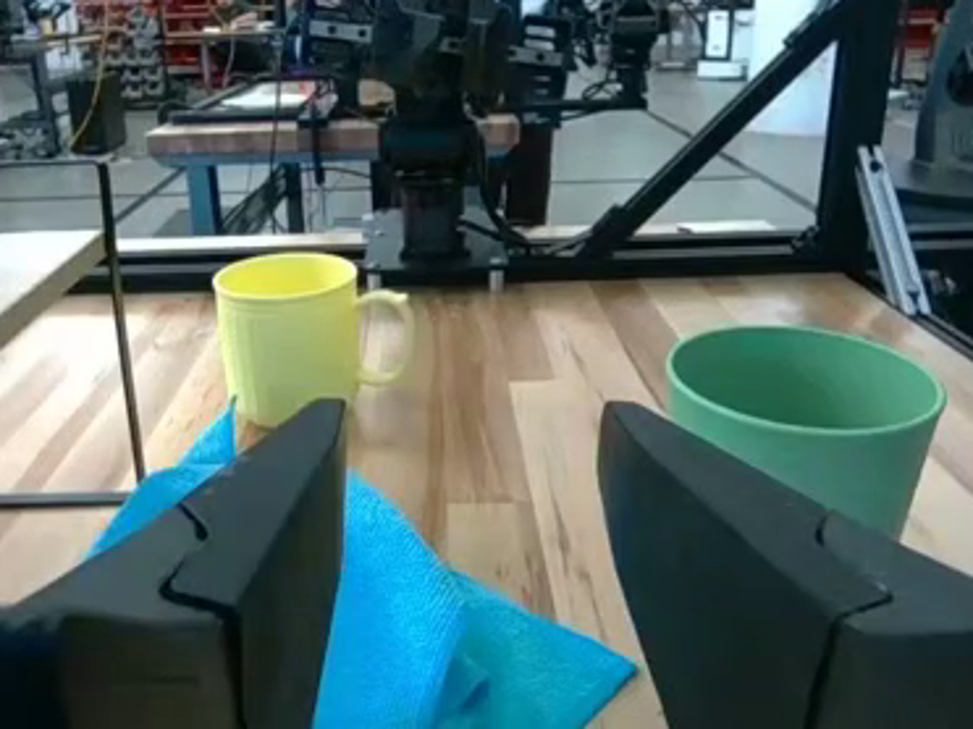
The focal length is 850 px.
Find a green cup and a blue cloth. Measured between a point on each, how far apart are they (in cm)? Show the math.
Green cup: at (803, 397), depth: about 31.8 cm
Blue cloth: at (460, 680), depth: about 29.2 cm
Difference across the image: about 16.1 cm
Depth difference = 31.8 - 29.2 = 2.6 cm
Straight-line distance = sqrt(difference across the image^2 + depth difference^2) = sqrt(16.1^2 + 2.6^2) = 16.3 cm
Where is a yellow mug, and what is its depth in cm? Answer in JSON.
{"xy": [289, 305], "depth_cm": 47.8}
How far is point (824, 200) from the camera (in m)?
0.747
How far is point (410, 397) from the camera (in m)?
0.554
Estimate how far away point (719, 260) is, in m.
0.762
